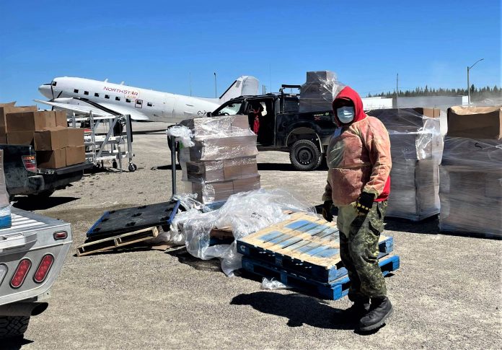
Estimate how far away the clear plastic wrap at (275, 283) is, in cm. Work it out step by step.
Edge pixels: (260, 284), (289, 287)
Actual size ≈ 29.1 cm
Size in the image = sqrt((289 - 260)^2 + (287 - 284)^2) = 29 px
Focal length ≈ 470 px
Distance from the camera = focal length * actual size / size in the image = 470 * 29.1 / 29 = 471.6 cm
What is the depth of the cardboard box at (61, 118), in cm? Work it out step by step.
Edge pixels: (60, 110), (60, 127)
Actual size ≈ 34.2 cm
Size in the image = 127 - 110 = 17 px
Distance from the camera = focal length * actual size / size in the image = 470 * 34.2 / 17 = 945.5 cm
